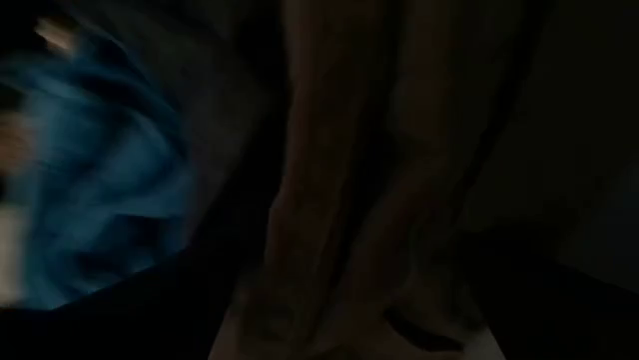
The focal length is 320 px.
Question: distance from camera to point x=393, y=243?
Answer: Point x=393, y=243 is at a depth of 10.4 cm.

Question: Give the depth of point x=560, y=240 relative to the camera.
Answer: The distance between the lens and point x=560, y=240 is 9.5 cm.

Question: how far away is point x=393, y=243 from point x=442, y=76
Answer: In the real scene, point x=442, y=76 and point x=393, y=243 are separated by 5.3 cm, point to point.

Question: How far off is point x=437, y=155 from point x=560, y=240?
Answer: The 3D distance between point x=560, y=240 and point x=437, y=155 comes to 4.5 cm.

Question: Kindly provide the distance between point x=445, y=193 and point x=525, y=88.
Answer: As the crow flies, point x=445, y=193 to point x=525, y=88 is 3.7 cm.

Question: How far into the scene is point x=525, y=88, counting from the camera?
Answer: The scene depth at point x=525, y=88 is 9.0 cm.

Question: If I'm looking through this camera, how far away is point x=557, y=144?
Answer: In this image, the depth of point x=557, y=144 is roughly 8.9 cm.

